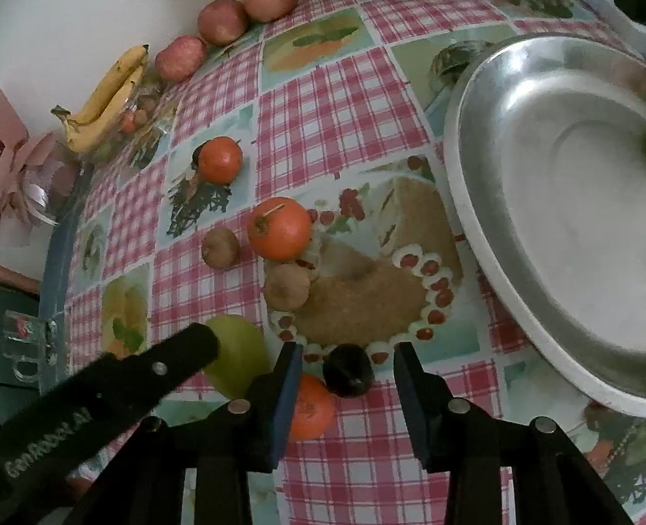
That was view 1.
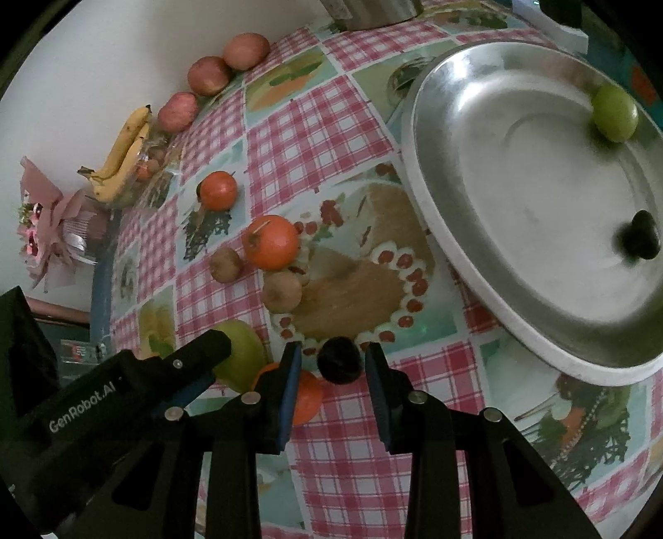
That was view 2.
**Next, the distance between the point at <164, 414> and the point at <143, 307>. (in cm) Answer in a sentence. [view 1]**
A string stretched from the point at <164, 414> to the point at <143, 307> would measure 9.7 cm.

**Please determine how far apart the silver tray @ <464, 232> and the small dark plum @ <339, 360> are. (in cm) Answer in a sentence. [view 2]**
The actual distance between the silver tray @ <464, 232> and the small dark plum @ <339, 360> is close to 8.7 cm.

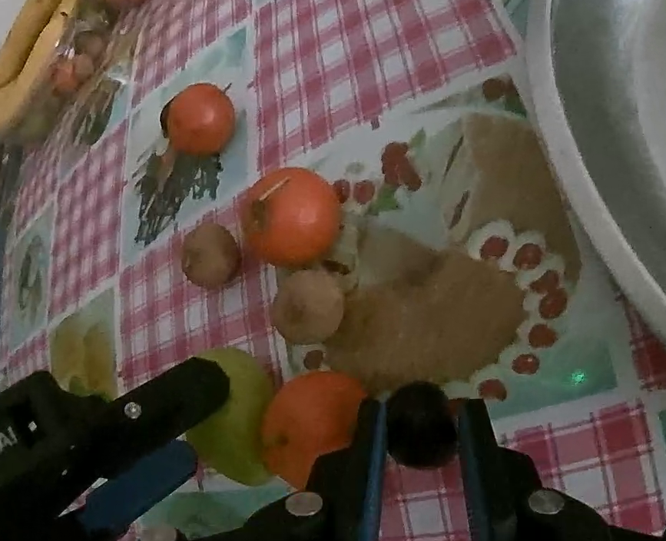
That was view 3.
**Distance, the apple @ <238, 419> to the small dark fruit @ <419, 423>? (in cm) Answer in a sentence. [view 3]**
Going straight from the apple @ <238, 419> to the small dark fruit @ <419, 423> covers 6.2 cm.

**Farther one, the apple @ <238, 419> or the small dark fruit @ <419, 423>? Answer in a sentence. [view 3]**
Comparing the small dark fruit @ <419, 423> and the apple @ <238, 419>, the more distant object is the apple.

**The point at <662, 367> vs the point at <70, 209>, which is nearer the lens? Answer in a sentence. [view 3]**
Comparing the point at <662, 367> and the point at <70, 209>, the smaller distance from the camera belongs to the point at <662, 367>.

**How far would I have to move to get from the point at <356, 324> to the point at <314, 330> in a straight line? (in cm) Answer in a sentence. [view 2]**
The direct distance between the point at <356, 324> and the point at <314, 330> works out to 2.8 cm.

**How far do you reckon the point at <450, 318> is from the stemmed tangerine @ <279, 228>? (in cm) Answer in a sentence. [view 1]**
From the point at <450, 318> to the stemmed tangerine @ <279, 228> it is 9.7 cm.

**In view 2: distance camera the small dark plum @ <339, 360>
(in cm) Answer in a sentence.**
The image puts the small dark plum @ <339, 360> at a depth of 12.4 cm.

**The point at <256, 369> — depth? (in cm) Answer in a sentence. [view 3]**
Along the camera's viewing axis, the point at <256, 369> is 16.4 cm out.

